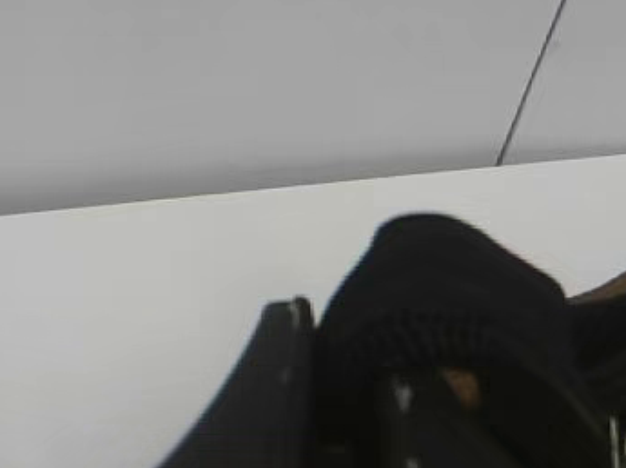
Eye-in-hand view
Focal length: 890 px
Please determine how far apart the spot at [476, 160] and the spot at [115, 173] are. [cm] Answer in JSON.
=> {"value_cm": 25}
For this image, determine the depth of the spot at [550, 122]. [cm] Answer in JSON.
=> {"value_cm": 60}
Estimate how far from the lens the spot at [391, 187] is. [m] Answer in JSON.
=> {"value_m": 0.55}
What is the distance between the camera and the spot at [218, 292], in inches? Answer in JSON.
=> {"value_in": 18}
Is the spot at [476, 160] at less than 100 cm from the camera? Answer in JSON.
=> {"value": true}
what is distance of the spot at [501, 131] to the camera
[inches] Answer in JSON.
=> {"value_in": 24}
